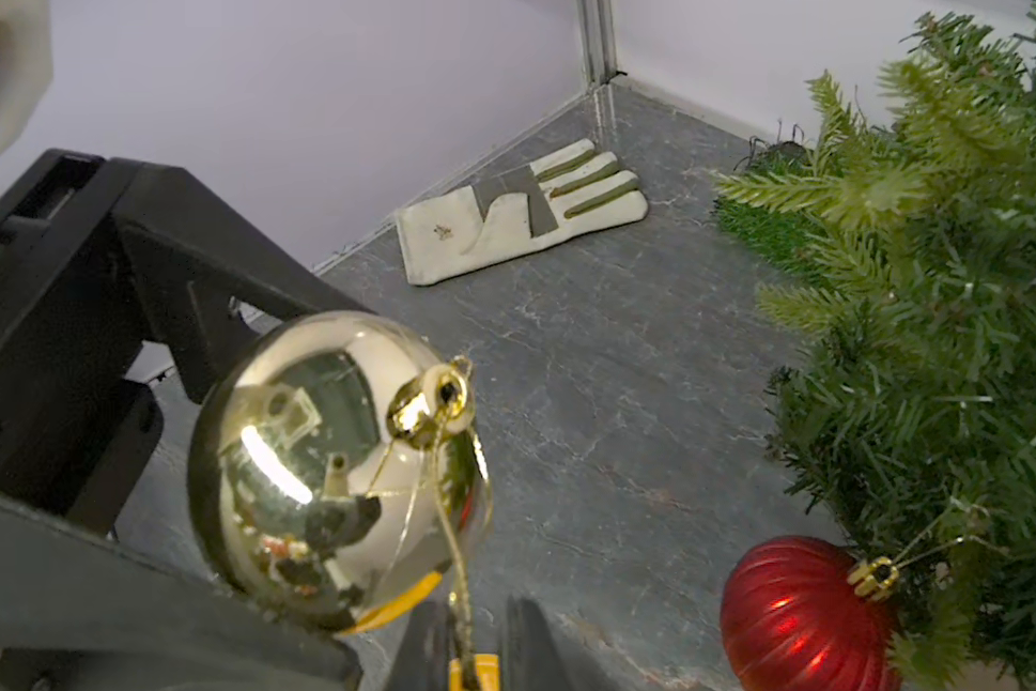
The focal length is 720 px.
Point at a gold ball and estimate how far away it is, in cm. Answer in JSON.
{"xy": [335, 446], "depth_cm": 12.8}
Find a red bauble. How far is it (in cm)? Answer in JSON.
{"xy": [805, 638], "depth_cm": 22.8}
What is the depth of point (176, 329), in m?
0.176
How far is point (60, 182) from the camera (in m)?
0.168
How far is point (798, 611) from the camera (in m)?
0.233
